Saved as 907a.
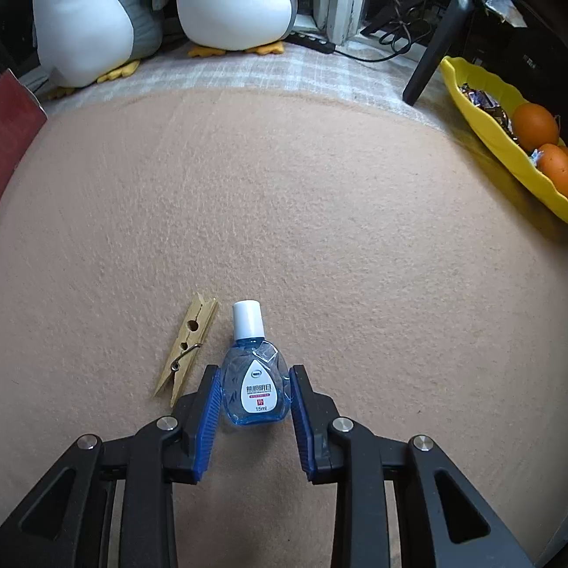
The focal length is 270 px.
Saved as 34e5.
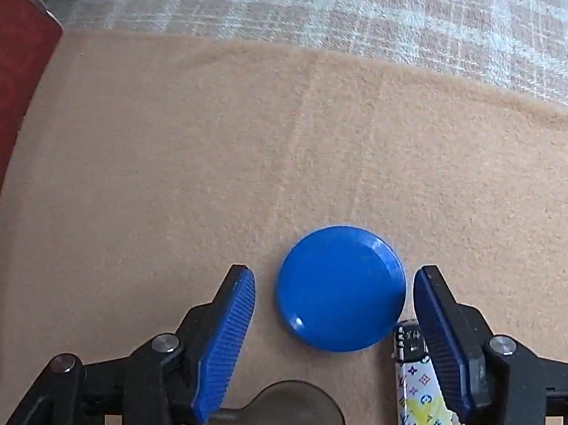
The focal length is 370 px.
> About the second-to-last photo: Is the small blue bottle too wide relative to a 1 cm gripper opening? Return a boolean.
true
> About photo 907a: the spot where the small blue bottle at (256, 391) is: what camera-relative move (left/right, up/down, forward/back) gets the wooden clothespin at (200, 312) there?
right by 2.7 cm / down by 3.3 cm / back by 2.0 cm
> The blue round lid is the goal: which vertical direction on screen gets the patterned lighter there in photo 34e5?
up
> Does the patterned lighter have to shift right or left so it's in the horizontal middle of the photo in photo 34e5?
left
